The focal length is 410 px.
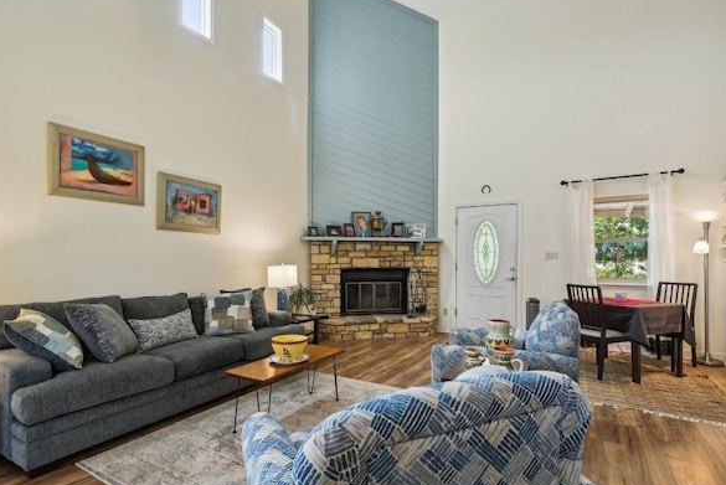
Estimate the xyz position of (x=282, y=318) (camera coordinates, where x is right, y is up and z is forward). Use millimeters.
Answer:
(-891, -836, 4437)

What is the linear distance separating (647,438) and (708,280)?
3.07m

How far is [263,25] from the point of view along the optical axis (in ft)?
17.7

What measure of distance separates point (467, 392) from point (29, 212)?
140 inches

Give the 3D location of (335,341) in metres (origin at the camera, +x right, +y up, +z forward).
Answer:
(-0.39, -1.41, 5.73)

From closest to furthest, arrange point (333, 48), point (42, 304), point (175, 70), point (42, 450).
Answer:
point (42, 450)
point (42, 304)
point (175, 70)
point (333, 48)

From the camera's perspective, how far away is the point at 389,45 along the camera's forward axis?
263 inches

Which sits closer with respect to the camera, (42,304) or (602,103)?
(42,304)

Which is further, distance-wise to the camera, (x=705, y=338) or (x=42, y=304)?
(x=705, y=338)

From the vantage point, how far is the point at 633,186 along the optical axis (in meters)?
5.29

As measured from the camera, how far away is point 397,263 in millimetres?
6408

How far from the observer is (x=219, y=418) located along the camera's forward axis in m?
2.97

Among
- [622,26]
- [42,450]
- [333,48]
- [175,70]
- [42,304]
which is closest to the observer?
[42,450]

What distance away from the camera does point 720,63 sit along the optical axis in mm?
4949

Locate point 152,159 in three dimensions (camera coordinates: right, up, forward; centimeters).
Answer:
(-207, 81, 393)

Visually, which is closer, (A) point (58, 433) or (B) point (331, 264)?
(A) point (58, 433)

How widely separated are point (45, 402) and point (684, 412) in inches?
175

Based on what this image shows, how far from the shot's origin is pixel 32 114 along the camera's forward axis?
3.04 metres

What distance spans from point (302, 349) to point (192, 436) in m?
0.92

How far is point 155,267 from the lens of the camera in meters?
3.95

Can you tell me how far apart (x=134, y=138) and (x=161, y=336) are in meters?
1.88

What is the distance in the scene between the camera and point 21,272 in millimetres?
2957

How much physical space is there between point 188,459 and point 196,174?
299cm
